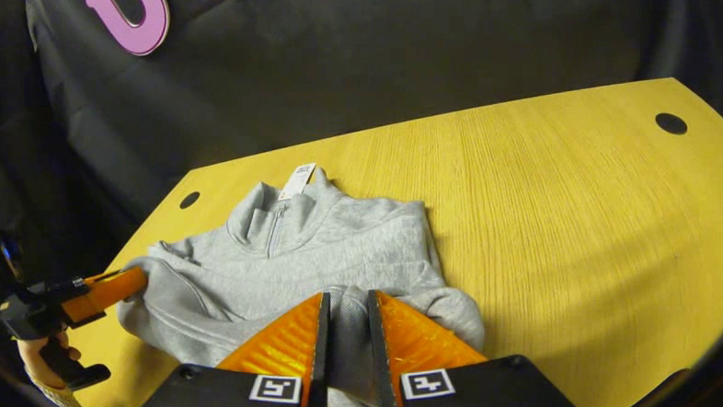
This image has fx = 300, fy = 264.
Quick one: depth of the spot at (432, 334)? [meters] The spot at (432, 334) sits 0.106 meters from the camera.
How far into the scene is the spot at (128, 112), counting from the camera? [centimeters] Looking through the camera, the spot at (128, 112) is about 54.2 centimeters away.
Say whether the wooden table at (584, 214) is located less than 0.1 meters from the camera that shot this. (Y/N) N.
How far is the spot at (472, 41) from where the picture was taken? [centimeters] The depth of the spot at (472, 41) is 37.2 centimeters.
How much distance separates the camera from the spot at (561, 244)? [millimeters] Relative to the camera, the spot at (561, 244) sits at a depth of 225 millimeters.
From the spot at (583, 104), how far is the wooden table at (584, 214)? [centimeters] From the spot at (583, 104) to the wooden table at (584, 214) it is 26.5 centimeters.
